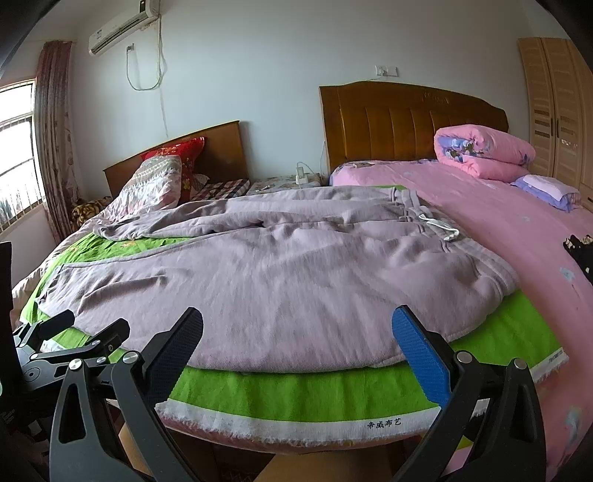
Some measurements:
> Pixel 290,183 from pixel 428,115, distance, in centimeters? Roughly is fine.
I get 121 cm.
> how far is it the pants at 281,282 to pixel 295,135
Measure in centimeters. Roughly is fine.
Around 153 cm.
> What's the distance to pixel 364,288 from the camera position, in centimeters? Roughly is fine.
The depth is 25 cm.
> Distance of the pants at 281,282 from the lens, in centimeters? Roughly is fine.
Around 29 cm.
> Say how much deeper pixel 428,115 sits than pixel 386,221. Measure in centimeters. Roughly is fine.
Around 92 cm, I think.
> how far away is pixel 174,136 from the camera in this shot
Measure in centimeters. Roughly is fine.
Roughly 152 cm.
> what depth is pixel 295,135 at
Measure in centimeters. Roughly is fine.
156 cm.
